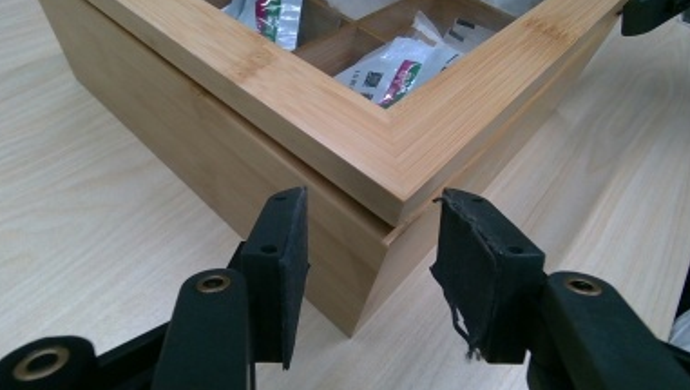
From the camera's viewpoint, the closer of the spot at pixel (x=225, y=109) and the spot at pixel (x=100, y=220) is the spot at pixel (x=225, y=109).
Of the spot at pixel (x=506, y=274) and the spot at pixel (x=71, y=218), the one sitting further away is the spot at pixel (x=71, y=218).
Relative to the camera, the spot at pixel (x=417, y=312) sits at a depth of 174 millimeters.
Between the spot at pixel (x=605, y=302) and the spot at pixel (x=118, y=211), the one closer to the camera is the spot at pixel (x=605, y=302).
